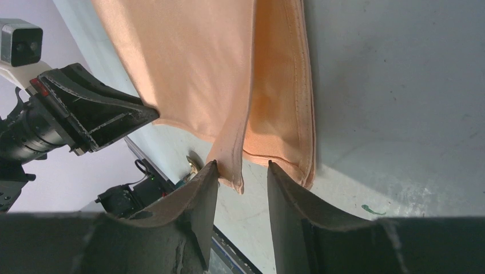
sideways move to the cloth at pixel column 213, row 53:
Left 1.8 cm
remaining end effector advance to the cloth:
5.8 cm
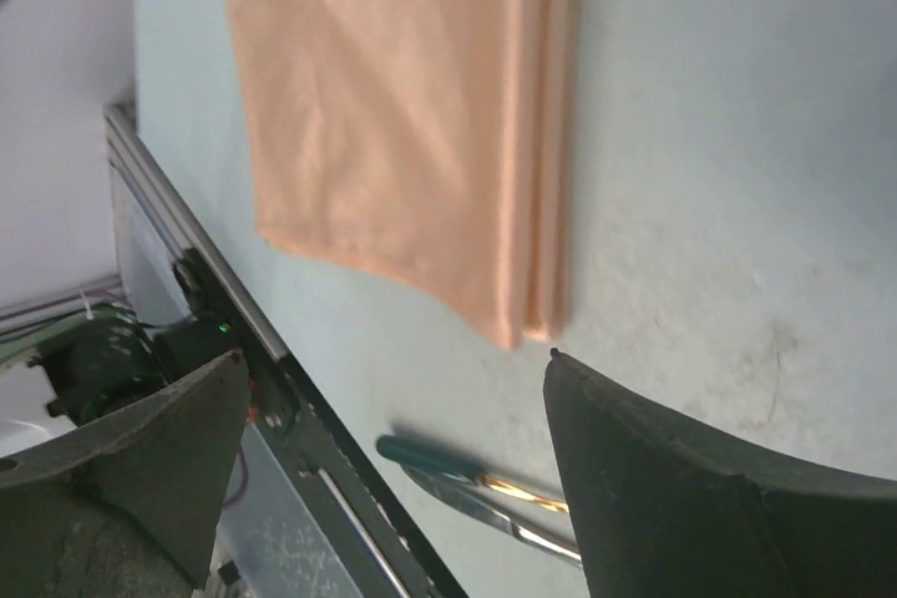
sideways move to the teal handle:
Right 1.9 cm
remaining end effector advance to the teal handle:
4.5 cm
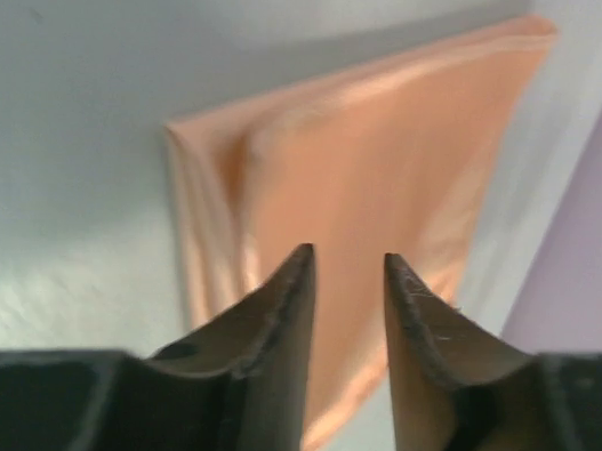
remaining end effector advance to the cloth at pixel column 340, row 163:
4.7 cm
